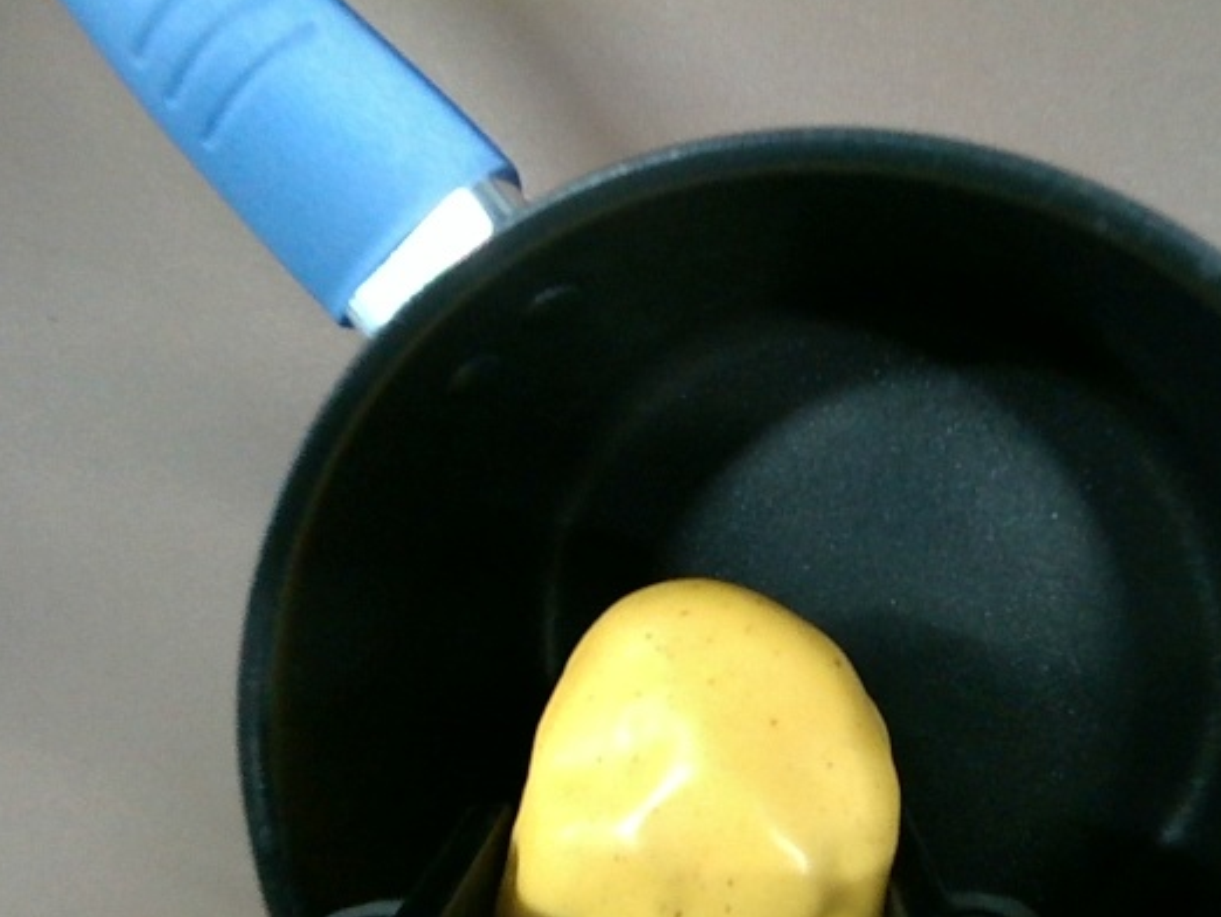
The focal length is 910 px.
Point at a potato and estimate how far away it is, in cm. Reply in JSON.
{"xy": [700, 845], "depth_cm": 12.4}
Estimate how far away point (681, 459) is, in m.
0.206
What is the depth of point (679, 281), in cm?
15.5
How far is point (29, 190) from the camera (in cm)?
24.9
